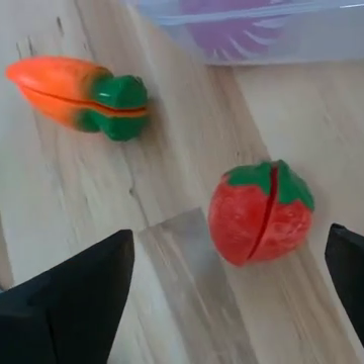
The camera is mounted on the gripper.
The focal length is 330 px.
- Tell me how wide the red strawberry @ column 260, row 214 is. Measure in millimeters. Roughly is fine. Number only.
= 45
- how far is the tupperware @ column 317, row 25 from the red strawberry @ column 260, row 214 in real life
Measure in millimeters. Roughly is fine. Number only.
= 77
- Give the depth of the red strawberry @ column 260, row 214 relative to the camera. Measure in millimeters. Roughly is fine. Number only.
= 127
